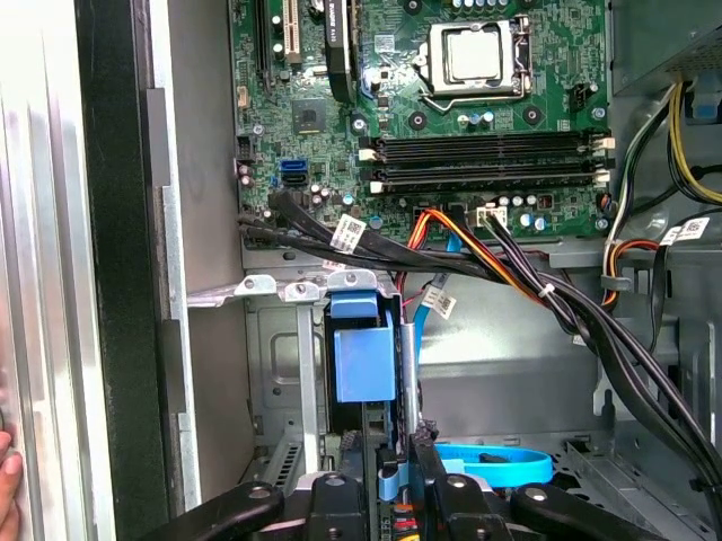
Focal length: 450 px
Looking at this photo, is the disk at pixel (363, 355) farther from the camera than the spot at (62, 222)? No.
